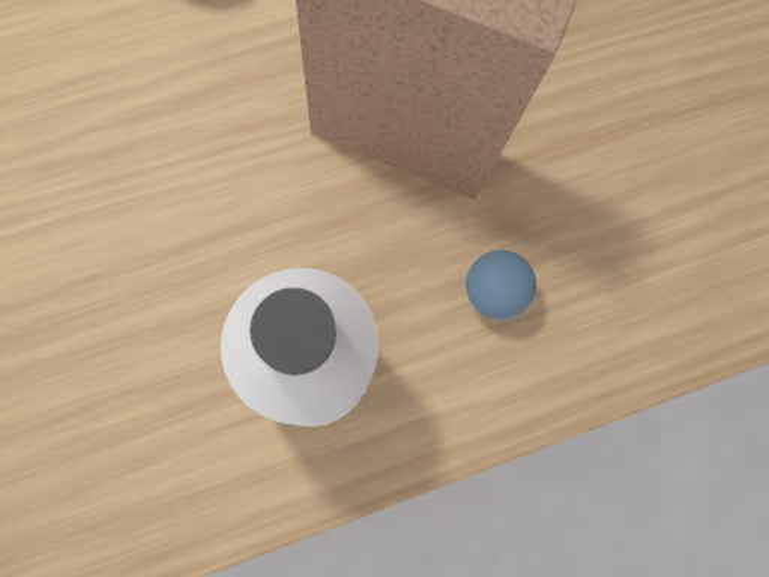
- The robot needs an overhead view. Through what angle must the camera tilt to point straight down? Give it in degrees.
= 12
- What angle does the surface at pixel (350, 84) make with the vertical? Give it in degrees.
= 0
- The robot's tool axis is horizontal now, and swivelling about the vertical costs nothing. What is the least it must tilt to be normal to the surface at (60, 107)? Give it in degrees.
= 90
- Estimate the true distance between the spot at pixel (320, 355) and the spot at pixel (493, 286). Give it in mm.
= 138
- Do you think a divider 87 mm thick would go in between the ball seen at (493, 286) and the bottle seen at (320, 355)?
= No
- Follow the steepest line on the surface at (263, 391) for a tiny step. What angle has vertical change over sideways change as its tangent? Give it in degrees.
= 54
